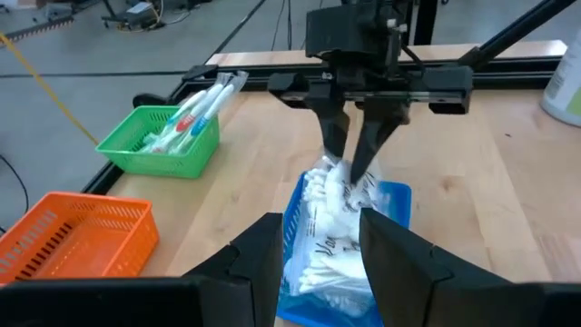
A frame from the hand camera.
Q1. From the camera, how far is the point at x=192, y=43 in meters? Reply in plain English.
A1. 3.157 m, roughly.

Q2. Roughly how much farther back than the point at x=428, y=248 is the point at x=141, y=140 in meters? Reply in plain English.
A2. 0.401 m farther.

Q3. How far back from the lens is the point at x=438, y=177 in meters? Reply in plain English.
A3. 0.361 m or so.

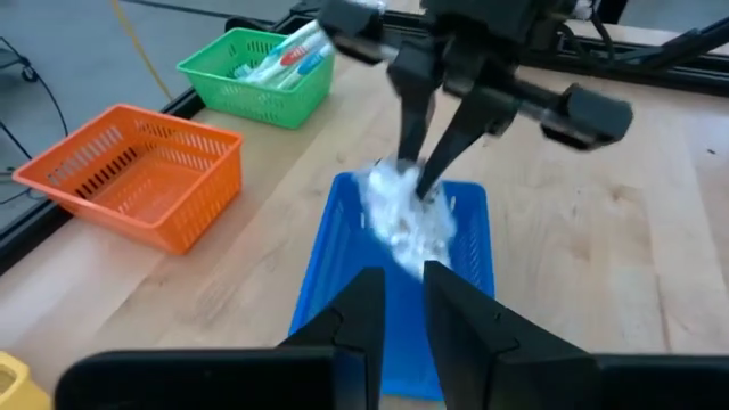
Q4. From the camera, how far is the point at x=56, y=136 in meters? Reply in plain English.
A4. 1.812 m, roughly.

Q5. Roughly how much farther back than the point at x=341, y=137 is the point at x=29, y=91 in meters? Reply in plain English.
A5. 1.687 m farther.

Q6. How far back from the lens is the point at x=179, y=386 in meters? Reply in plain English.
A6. 0.036 m or so.

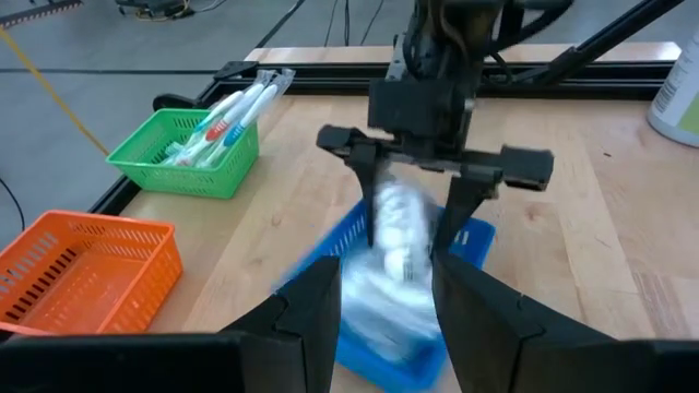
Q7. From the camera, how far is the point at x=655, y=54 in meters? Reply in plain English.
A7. 0.509 m, roughly.

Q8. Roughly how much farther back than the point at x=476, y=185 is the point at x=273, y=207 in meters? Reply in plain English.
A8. 0.157 m farther.

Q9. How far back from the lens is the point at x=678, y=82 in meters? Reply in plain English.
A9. 0.378 m or so.

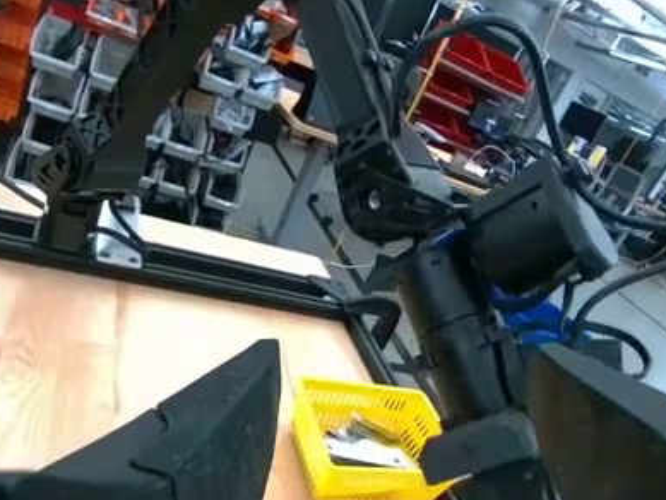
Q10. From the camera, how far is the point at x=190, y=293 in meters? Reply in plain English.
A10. 0.672 m, roughly.

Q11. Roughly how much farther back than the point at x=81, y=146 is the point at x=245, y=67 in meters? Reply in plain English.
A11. 1.553 m farther.

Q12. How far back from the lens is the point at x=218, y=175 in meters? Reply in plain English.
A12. 2.312 m or so.

